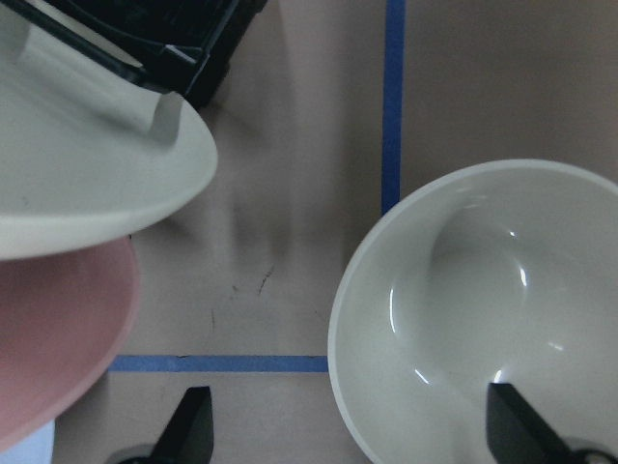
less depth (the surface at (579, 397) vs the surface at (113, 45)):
the surface at (113, 45)
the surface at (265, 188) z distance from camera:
24 centimeters
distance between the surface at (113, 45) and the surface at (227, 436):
22 centimeters
